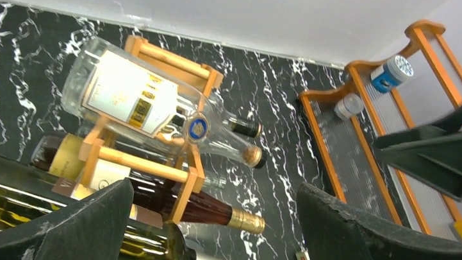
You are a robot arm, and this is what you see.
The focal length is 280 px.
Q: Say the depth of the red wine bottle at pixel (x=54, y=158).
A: It's about 30.1 centimetres away.
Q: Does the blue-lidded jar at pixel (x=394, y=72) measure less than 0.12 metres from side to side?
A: yes
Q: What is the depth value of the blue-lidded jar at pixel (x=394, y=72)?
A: The blue-lidded jar at pixel (x=394, y=72) sits about 63.7 centimetres away.
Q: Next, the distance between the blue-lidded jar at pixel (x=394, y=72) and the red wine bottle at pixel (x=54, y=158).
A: Somewhere around 70.5 centimetres.
